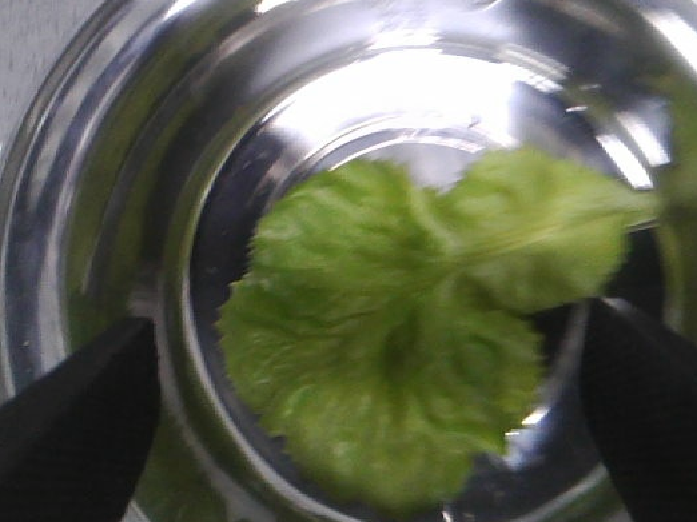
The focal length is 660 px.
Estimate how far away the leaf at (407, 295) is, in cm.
23.5
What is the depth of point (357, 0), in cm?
24.2
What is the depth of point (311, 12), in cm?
23.9
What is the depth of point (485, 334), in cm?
23.7
